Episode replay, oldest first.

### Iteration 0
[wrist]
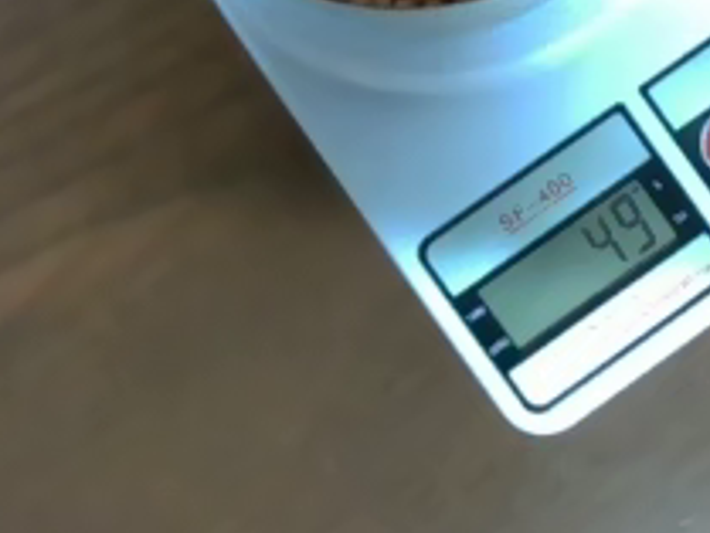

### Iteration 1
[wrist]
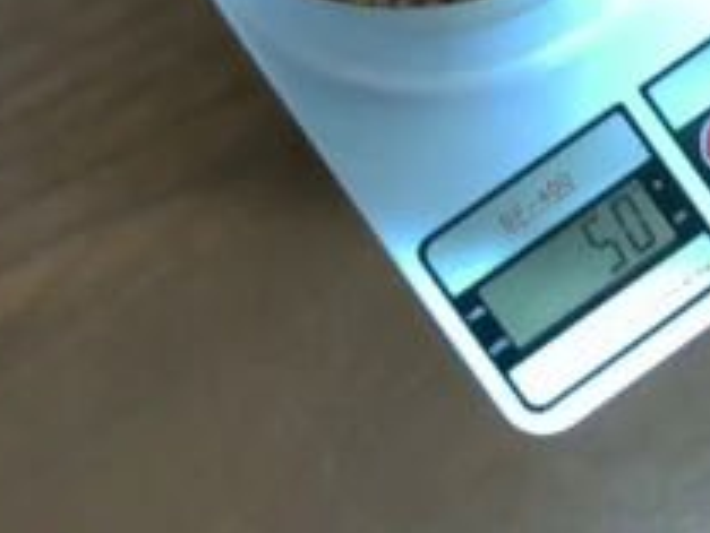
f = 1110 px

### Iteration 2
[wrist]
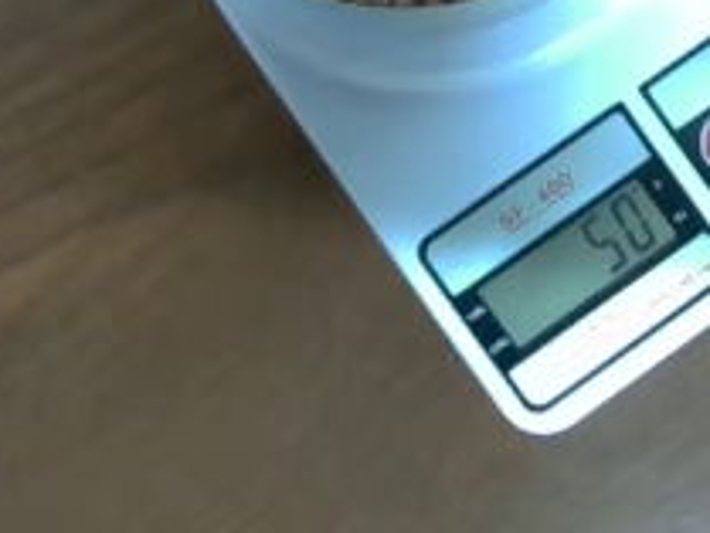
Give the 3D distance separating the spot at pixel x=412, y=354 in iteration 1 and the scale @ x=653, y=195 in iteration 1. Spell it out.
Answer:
eight centimetres
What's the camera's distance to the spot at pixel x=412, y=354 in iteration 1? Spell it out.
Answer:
thirty-one centimetres

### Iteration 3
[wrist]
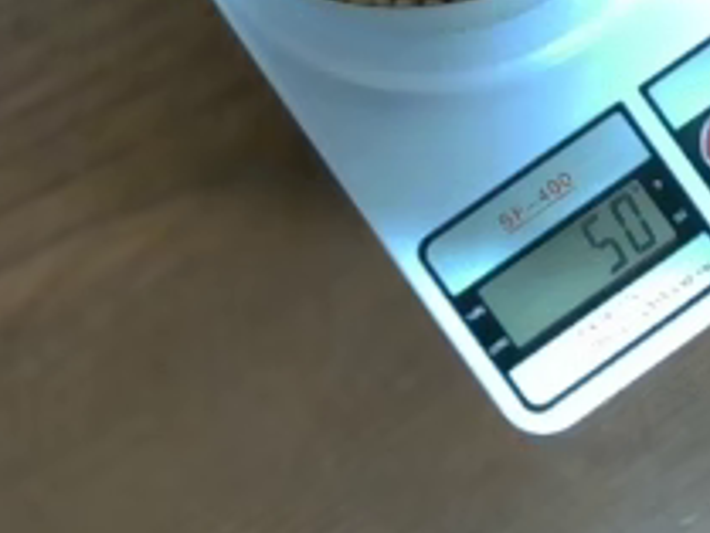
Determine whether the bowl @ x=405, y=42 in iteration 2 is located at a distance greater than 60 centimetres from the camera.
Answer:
no
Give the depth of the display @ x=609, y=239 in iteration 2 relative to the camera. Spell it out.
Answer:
twenty-nine centimetres
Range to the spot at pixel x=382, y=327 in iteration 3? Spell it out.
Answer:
thirty-two centimetres
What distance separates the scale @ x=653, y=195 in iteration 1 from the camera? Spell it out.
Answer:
twenty-eight centimetres
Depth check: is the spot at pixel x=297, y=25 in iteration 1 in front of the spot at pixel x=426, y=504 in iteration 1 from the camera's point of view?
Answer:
yes
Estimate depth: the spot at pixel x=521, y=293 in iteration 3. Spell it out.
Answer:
twenty-nine centimetres
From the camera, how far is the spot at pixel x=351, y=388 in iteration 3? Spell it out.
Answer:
thirty-two centimetres
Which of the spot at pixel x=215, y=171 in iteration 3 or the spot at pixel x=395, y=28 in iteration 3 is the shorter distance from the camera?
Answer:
the spot at pixel x=395, y=28 in iteration 3
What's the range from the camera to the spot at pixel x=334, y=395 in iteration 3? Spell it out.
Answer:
thirty-two centimetres
